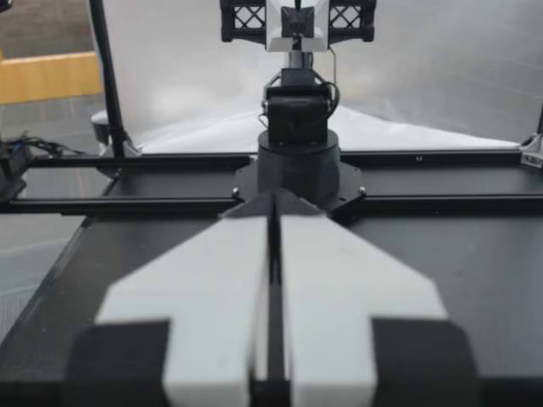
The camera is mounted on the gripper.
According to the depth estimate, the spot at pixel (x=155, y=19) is nine hundred eighty-nine millimetres from the camera.
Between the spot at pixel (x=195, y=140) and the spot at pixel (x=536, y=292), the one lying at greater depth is the spot at pixel (x=195, y=140).
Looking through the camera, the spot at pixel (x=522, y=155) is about nine hundred forty-eight millimetres away.
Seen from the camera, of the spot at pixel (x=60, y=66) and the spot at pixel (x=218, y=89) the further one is the spot at pixel (x=60, y=66).
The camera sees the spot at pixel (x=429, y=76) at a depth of one thousand seventy-seven millimetres.
